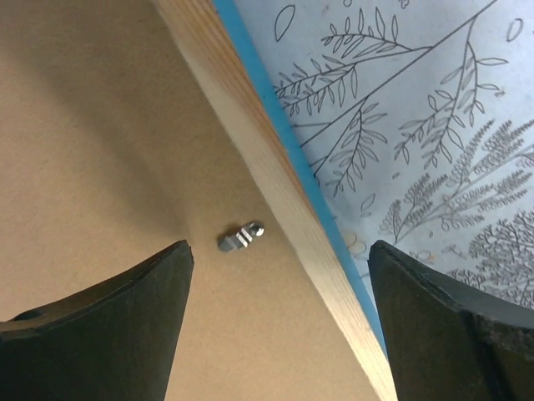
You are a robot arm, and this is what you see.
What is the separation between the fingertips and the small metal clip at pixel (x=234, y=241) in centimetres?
2.0 centimeters
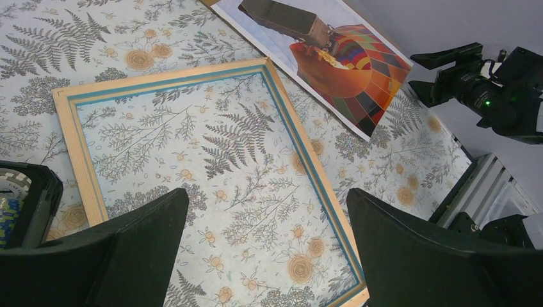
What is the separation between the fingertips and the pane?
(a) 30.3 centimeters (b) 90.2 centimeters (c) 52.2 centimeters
a
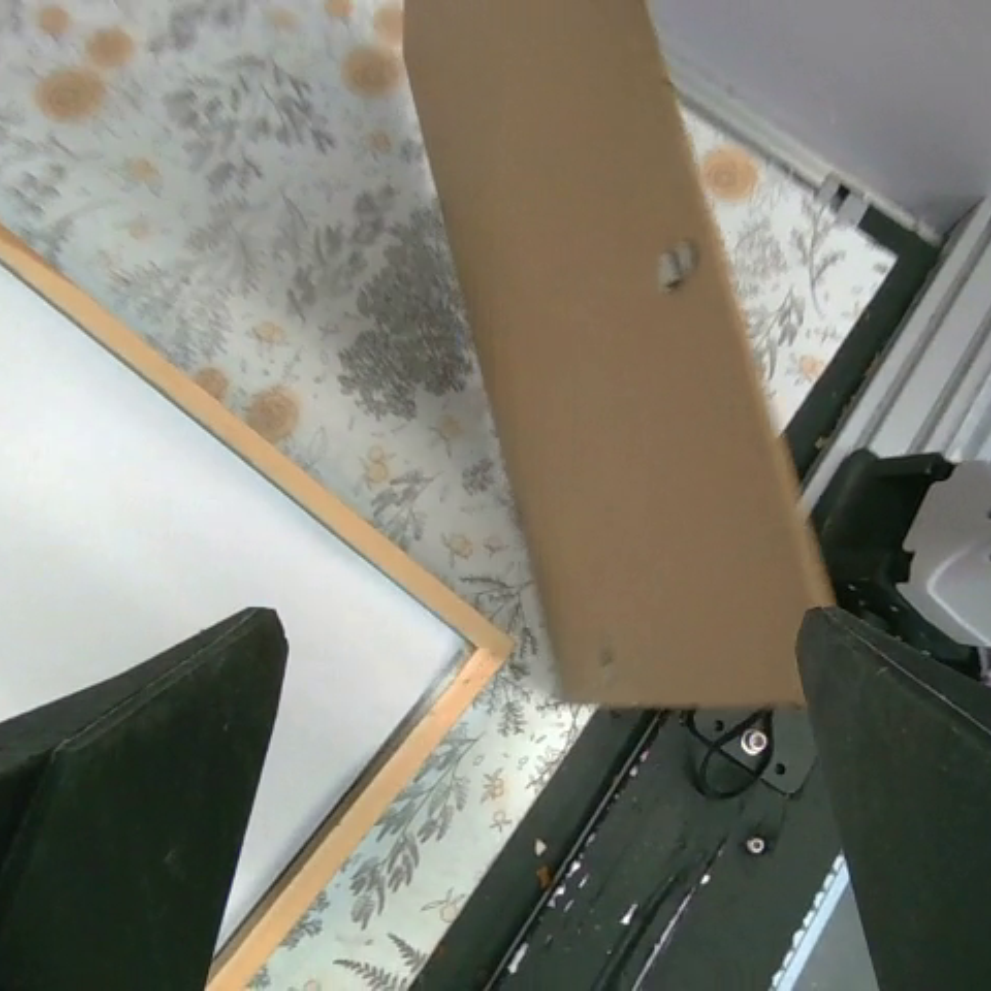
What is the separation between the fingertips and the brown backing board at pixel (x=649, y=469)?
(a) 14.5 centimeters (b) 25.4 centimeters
a
